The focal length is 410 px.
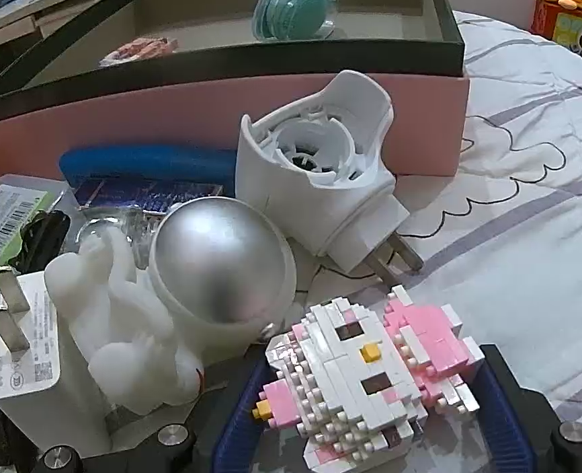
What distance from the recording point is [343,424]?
8.5 centimetres

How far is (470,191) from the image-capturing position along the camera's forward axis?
0.511 ft

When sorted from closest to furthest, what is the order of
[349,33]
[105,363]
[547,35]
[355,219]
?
[105,363], [355,219], [349,33], [547,35]

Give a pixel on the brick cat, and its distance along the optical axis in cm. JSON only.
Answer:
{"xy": [371, 369], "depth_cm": 9.3}

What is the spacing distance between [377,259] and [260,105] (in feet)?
0.25

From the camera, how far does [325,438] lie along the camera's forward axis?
8.7 centimetres

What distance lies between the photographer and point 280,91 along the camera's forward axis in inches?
5.92

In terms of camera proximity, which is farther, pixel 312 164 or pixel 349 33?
pixel 349 33

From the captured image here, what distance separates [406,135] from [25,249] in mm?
151

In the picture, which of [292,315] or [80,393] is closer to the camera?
[80,393]

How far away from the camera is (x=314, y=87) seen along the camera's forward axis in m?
0.15

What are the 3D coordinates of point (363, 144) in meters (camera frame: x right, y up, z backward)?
(0.023, 0.030, -0.132)

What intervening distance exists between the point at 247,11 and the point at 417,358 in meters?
0.35

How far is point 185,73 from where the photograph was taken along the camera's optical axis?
15.4cm

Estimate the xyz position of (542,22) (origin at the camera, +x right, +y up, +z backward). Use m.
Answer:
(0.637, 0.587, -0.847)

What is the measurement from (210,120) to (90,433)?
0.12 meters

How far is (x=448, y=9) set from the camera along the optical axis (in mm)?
155

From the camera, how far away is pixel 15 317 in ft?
0.31

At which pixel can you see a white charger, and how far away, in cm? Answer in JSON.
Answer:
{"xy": [42, 369], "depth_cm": 8.4}
